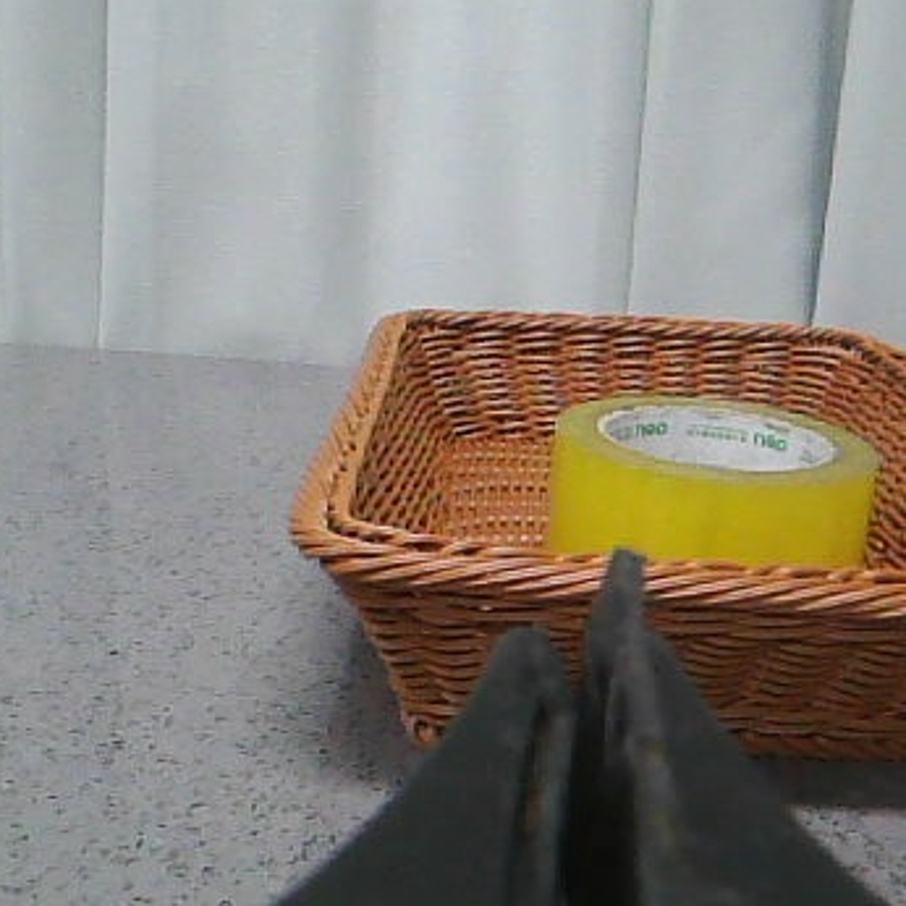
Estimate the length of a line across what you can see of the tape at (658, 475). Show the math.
True size ≈ 10.4 cm
Edge pixels: (551, 470), (872, 489)
Size in the image = √((872 − 551)² + (489 − 470)²) = 322 px
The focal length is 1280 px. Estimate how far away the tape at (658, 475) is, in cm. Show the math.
Distance from the camera = focal length × true size / size in the image = 1280 × 10.4 / 322 = 41.3 cm
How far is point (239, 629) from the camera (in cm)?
40.9
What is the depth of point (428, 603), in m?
0.31
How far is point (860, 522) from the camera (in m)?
0.41
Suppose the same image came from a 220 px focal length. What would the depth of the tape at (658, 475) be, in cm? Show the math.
Distance from the camera = focal length × true size / size in the image = 220 × 10.4 / 322 = 7.1 cm
